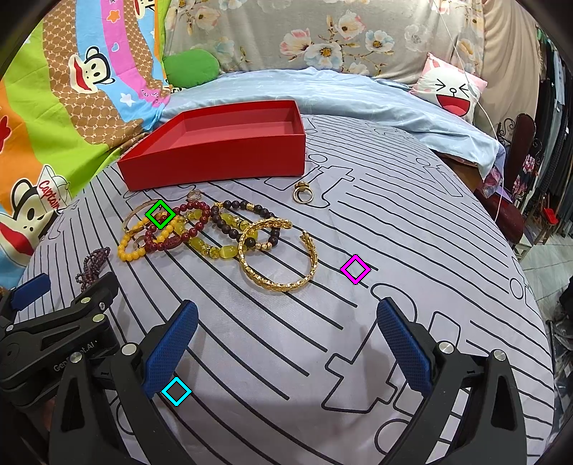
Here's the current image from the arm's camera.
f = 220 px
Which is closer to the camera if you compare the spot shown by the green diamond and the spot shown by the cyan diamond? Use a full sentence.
Comparing the spot shown by the green diamond and the spot shown by the cyan diamond, the smaller distance from the camera belongs to the spot shown by the cyan diamond.

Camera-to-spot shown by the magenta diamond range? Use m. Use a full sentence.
Along the camera's viewing axis, the spot shown by the magenta diamond is 0.160 m out.

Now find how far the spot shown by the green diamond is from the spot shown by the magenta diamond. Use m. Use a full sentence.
A straight line from the spot shown by the magenta diamond to the spot shown by the green diamond would be 0.190 m long.

